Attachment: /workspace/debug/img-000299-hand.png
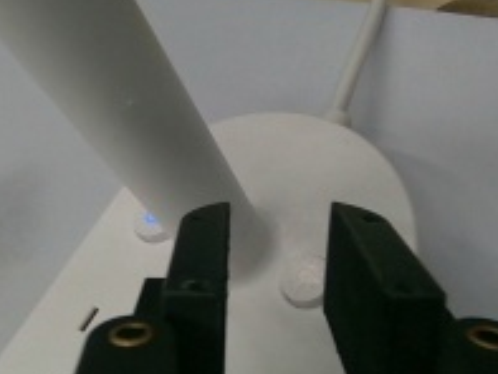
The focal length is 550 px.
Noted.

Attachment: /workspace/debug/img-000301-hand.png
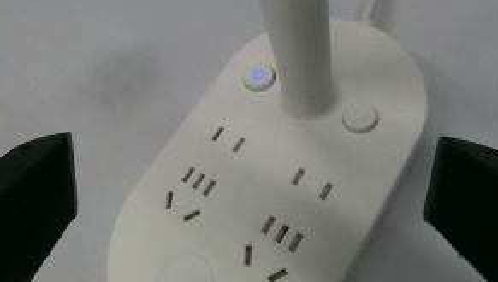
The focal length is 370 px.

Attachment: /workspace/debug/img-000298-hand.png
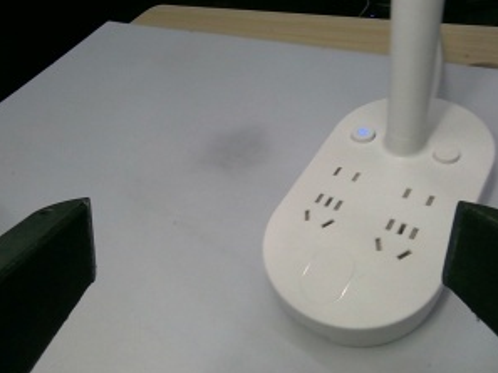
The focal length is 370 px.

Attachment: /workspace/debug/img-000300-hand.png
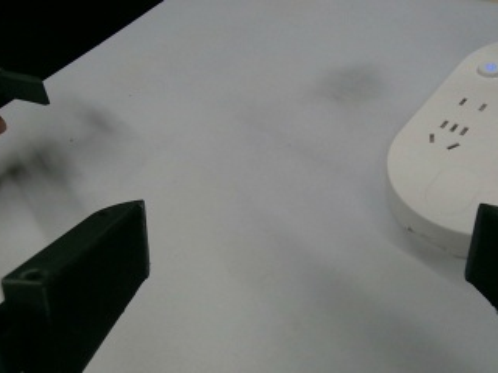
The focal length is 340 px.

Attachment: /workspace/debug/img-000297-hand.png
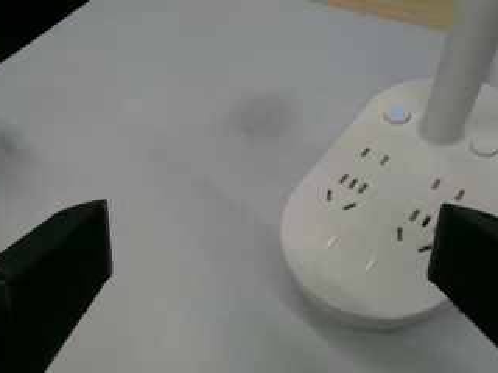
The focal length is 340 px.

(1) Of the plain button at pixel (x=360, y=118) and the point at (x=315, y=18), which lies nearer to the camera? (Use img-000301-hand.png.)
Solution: the point at (x=315, y=18)
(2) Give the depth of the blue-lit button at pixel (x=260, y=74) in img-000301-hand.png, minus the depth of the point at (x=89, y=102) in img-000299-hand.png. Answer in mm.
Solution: 92 mm
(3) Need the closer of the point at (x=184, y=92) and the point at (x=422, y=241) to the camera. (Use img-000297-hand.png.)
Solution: the point at (x=422, y=241)
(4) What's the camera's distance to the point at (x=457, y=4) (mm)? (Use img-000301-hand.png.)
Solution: 215 mm
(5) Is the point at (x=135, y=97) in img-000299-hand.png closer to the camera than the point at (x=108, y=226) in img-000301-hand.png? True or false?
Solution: true
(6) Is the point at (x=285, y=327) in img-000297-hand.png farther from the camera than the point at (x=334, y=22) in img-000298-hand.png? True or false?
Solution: false
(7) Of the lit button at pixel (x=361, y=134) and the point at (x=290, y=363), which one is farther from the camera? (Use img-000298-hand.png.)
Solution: the lit button at pixel (x=361, y=134)
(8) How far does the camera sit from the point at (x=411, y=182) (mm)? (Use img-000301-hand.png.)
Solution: 178 mm
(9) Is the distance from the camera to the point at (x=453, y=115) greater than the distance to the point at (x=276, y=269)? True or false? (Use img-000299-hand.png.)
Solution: true
